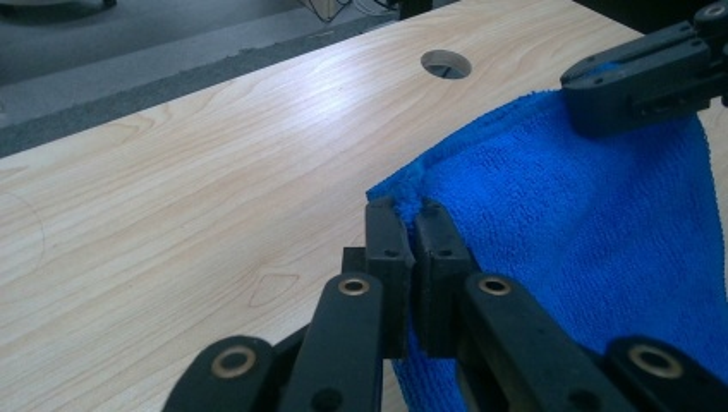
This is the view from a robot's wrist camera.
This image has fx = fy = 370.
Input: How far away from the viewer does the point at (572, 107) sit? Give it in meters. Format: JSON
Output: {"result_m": 0.127}
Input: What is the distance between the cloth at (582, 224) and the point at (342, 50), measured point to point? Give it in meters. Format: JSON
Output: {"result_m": 0.292}
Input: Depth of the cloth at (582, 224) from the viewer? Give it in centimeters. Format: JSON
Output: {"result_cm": 12.4}
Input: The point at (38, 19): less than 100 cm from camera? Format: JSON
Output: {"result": false}
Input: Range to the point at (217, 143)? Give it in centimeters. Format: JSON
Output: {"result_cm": 26.9}
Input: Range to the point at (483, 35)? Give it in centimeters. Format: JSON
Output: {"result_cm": 39.4}
